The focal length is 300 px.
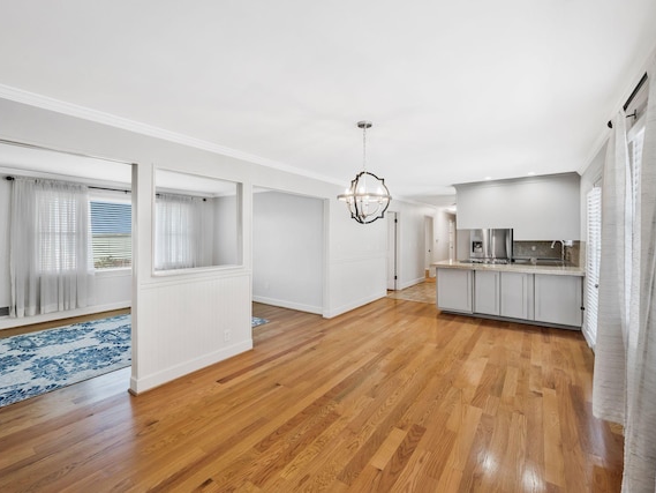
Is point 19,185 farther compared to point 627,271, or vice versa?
point 19,185

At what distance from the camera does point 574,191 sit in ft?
16.5

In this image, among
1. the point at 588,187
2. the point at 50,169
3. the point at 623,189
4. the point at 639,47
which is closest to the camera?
the point at 639,47

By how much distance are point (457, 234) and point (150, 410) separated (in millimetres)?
6233

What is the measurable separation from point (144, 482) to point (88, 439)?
789mm

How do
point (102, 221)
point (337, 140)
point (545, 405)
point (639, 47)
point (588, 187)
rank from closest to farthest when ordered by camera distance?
point (639, 47) → point (545, 405) → point (337, 140) → point (588, 187) → point (102, 221)

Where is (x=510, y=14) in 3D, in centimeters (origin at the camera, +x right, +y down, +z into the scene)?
(90, -115, 146)

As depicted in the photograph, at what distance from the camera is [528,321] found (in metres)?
4.97

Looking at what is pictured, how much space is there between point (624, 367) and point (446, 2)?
2521mm

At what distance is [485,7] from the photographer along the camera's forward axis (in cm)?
141

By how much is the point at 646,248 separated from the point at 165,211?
24.3 feet

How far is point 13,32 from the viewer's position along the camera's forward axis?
165cm

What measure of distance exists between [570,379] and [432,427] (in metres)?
1.85

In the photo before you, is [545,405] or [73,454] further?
[545,405]

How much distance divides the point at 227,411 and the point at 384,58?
9.64ft

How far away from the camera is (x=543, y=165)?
175 inches

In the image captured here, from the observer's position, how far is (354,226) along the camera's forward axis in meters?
6.10

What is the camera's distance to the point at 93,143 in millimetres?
2630

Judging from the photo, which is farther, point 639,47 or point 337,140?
point 337,140

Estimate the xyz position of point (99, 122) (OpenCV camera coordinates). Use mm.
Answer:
(-1990, -1076, 2653)

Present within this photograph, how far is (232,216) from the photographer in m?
7.15

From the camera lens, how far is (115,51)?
1793 mm

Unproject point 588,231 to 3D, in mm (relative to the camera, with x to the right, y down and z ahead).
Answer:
(3749, -214, 4211)
